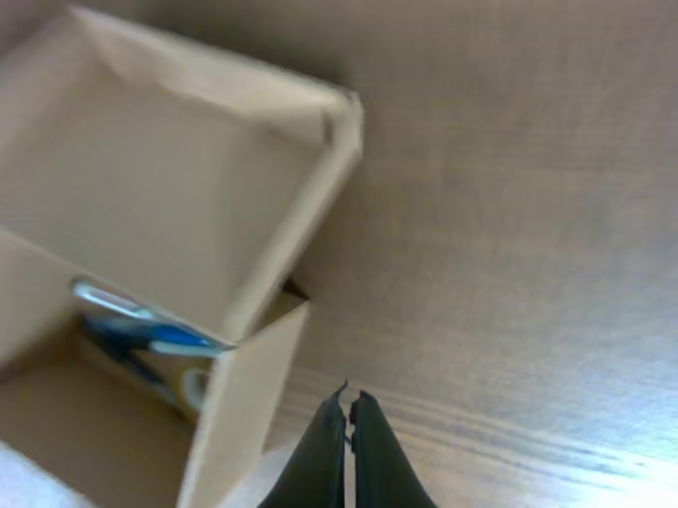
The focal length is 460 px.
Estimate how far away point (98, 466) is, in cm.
28.5
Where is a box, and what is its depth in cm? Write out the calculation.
Location: (137, 161)
Edge pixels: (31, 459), (170, 36)
Size in the image = √((170 − 31)² + (459 − 36)²) = 445 px
True size ≈ 26.7 cm
Distance = focal length × true size / size in the image = 460 × 26.7 / 445 = 27.6 cm
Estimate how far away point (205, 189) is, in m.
0.249
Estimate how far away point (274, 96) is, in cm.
25.3
